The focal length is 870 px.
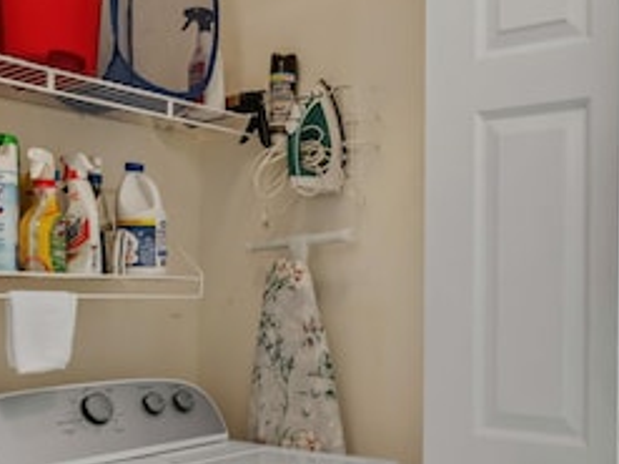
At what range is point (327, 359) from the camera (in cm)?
193

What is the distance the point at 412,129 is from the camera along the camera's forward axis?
1891 mm

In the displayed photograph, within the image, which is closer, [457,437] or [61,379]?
[457,437]

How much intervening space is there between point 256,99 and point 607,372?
106 cm

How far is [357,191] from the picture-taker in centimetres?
197

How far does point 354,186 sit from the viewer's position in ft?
6.49

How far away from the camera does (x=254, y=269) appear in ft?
7.09

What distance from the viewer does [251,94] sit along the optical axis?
2118mm

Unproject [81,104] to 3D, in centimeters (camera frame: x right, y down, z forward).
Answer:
(-48, -26, 188)

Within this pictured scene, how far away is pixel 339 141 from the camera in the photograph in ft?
6.48

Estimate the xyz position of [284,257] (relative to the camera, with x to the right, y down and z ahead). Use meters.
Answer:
(-0.06, 0.06, 2.08)

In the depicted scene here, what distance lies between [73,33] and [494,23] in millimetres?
786

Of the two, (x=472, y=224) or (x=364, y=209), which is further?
(x=364, y=209)

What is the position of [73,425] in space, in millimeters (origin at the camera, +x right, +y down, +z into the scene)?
(-476, 393, 1751)

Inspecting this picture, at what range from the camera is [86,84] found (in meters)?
1.71

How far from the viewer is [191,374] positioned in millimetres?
2262

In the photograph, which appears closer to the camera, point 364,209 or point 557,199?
point 557,199

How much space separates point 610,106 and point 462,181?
307 millimetres

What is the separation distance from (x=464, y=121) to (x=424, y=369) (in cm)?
49

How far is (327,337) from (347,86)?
572 mm

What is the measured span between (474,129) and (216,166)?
809 millimetres
